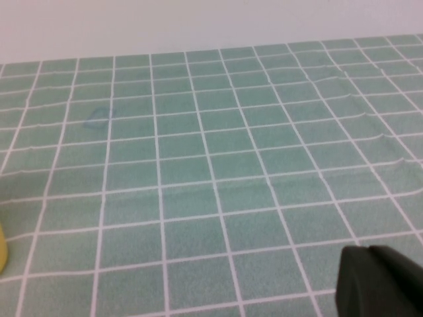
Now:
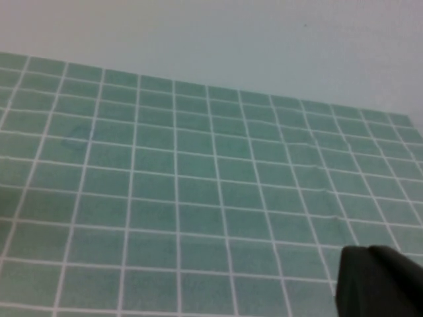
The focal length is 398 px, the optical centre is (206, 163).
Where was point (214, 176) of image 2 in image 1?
[242, 125]
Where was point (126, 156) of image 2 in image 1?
[148, 125]
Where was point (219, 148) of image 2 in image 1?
[243, 99]
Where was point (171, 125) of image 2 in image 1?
[189, 90]
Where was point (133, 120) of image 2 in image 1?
[150, 93]
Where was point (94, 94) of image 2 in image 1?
[108, 79]
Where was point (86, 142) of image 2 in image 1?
[107, 120]
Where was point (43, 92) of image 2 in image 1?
[59, 87]
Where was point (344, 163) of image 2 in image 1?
[381, 86]
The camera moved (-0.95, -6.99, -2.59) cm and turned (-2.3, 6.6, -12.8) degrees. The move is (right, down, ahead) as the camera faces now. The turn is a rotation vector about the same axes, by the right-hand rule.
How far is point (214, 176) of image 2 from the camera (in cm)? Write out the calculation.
Same point in image 1: (242, 125)
Lens distortion: small
Without the rotation = (242, 125) rotated by (2.3, -6.6, 12.8) degrees = (206, 113)
Disparity in y = 113 - 176 = -63 px
Pixels from centre = 113 - 163 = -50 px
Depth = (focal length * move down - pixels from centre * move ahead) / disparity = (398 * (-6.99) - (-50) * (-2.59)) / (-63) = (-2782.02 - 129.5) / (-63) = -2911.52 / (-63) = 46.2 cm
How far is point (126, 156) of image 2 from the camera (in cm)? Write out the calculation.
Same point in image 1: (148, 125)
Lens distortion: small
Without the rotation = (148, 125) rotated by (2.3, -6.6, 12.8) degrees = (112, 90)
Disparity in y = 90 - 156 = -66 px
Pixels from centre = 90 - 163 = -73 px
Depth = (focal length * move down - pixels from centre * move ahead) / disparity = (398 * (-6.99) - (-73) * (-2.59)) / (-66) = (-2782.02 - 189.07) / (-66) = -2971.09 / (-66) = 45.0 cm
